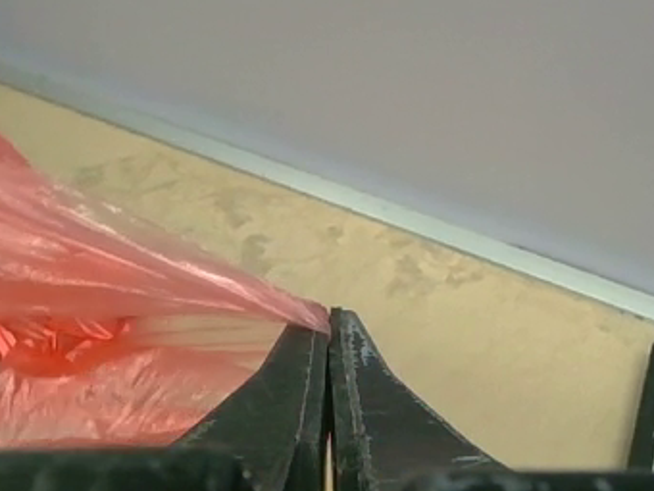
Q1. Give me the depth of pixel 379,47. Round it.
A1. 54 centimetres.

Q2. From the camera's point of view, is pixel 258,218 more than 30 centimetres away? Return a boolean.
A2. True

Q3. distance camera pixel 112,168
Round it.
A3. 68 centimetres.

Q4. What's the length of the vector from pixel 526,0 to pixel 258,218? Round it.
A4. 28 centimetres.

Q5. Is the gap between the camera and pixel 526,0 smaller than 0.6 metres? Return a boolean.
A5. True

